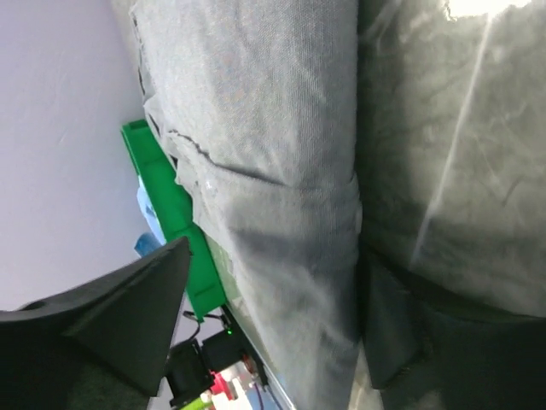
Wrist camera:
Along the camera's viewing axis, the cloth @ (251,97) is 4.3 inches out.
